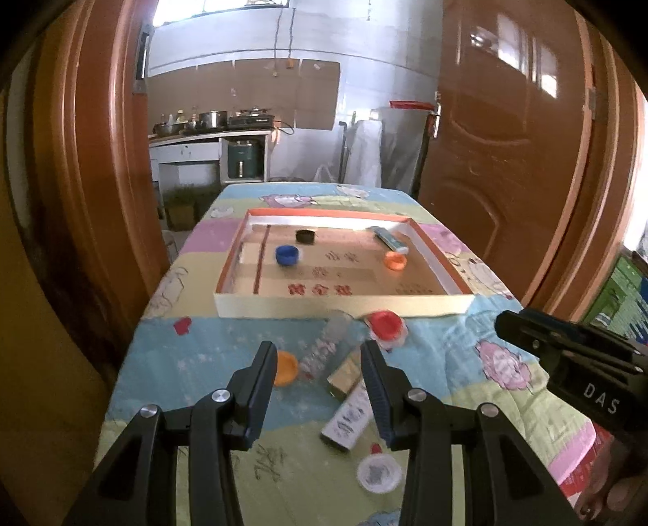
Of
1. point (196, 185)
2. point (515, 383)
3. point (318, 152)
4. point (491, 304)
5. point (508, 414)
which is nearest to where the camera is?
point (508, 414)

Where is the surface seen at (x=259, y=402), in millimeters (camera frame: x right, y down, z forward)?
(-23, 49, 76)

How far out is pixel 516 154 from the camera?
527 millimetres

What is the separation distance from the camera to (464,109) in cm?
74.5

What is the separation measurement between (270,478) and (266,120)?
1.743 metres

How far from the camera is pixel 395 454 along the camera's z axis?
141 mm

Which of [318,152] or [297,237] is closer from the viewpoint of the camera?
[297,237]

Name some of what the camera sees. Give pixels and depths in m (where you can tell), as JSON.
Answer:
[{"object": "black cap", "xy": [305, 236], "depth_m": 0.374}, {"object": "clear bottle", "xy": [323, 348]}, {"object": "small blue-white box", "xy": [388, 238], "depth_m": 0.404}, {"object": "round white lid", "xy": [379, 472], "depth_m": 0.129}, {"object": "red cap", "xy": [384, 324], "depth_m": 0.247}, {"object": "white box", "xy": [351, 417], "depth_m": 0.160}]

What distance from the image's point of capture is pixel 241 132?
1.416 meters

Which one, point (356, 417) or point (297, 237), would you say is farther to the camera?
point (297, 237)

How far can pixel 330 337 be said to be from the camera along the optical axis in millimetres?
218

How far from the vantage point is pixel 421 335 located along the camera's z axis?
0.808ft

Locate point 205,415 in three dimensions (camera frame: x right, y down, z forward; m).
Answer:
(-0.036, 0.046, 0.059)

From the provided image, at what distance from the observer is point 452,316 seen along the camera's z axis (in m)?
0.273

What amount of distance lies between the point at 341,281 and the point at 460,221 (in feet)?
2.536

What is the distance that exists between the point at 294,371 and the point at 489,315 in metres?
0.270

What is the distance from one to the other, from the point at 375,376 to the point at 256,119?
1733 mm

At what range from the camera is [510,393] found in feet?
0.594
